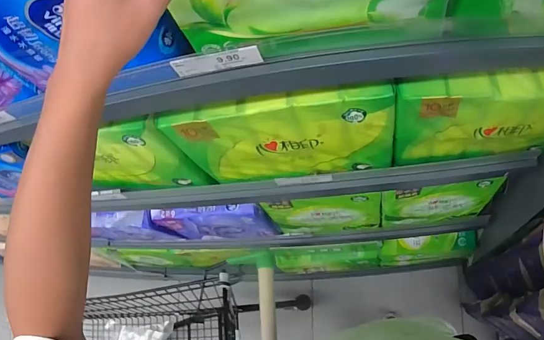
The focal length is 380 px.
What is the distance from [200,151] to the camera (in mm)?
589

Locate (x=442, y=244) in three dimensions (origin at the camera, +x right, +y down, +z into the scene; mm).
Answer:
(548, 245, 1133)

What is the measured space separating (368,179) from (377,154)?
0.355 feet

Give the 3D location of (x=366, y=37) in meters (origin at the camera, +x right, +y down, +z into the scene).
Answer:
(0.095, -0.134, 0.362)

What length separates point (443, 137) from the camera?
0.53 m

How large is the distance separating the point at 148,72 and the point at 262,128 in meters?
0.18

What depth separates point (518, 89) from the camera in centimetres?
40.4

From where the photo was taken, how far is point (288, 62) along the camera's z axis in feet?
1.32

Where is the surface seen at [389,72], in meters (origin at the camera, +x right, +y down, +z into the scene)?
(0.139, -0.115, 0.427)

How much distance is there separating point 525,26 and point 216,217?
72.8 cm

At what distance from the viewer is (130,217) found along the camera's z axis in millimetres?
923

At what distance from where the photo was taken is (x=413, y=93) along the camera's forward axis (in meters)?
0.44

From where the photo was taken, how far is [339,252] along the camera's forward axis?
3.994 ft

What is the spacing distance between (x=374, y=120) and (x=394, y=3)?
0.21 m

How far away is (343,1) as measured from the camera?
1.024 ft

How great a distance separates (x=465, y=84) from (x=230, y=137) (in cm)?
32.9

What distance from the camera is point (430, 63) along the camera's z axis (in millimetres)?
407
